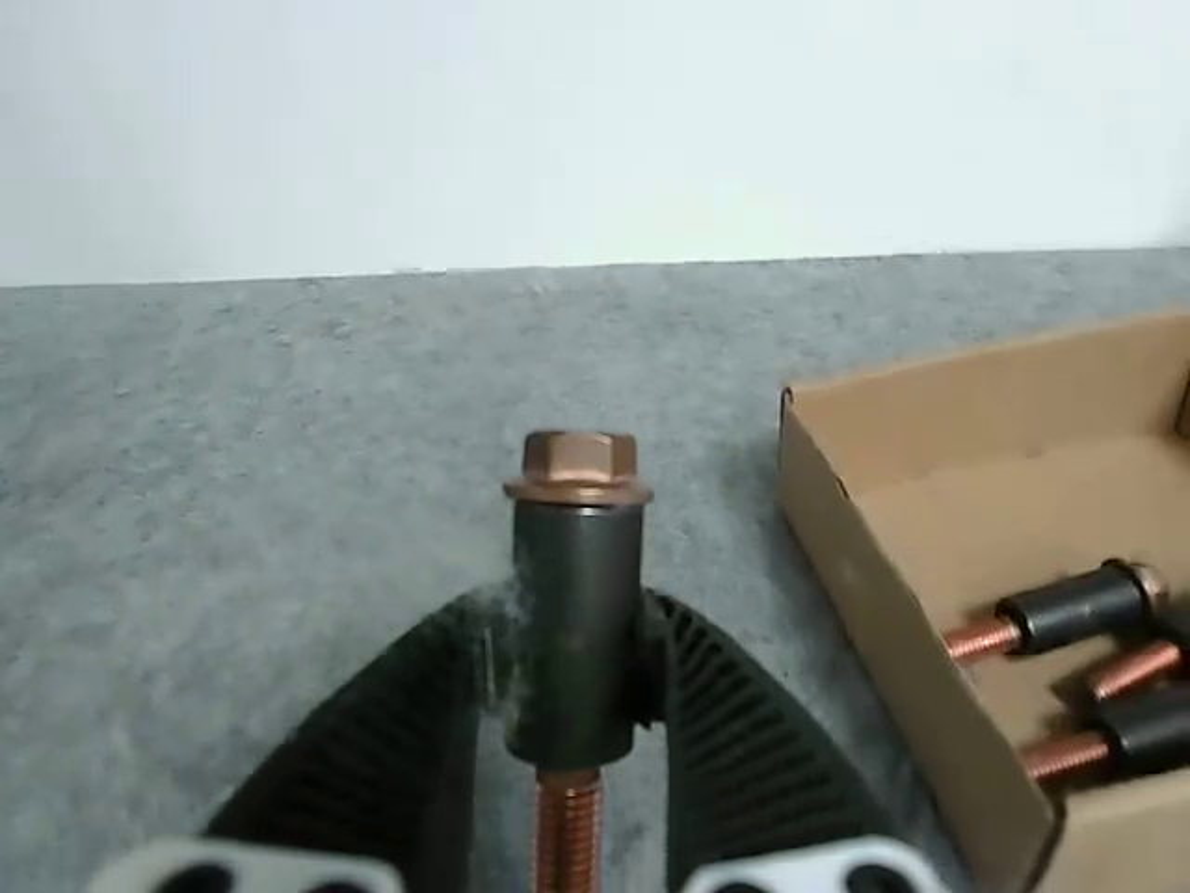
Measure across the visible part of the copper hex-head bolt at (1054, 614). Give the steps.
Actual size ≈ 1.6 cm
Endpoints: (1044, 585), (1066, 644)
Apparent size = √((1066 − 1044)² + (644 − 585)²) = 63 px
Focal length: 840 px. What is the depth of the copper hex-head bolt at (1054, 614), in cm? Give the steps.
Depth = focal length × actual size / apparent size = 840 × 1.6 / 63 = 21.3 cm
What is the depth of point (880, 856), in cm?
7.4
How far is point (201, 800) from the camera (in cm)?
22.4
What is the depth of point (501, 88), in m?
0.41
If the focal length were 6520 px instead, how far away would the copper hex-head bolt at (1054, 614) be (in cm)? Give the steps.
Depth = focal length × actual size / apparent size = 6520 × 1.6 / 63 = 165.6 cm
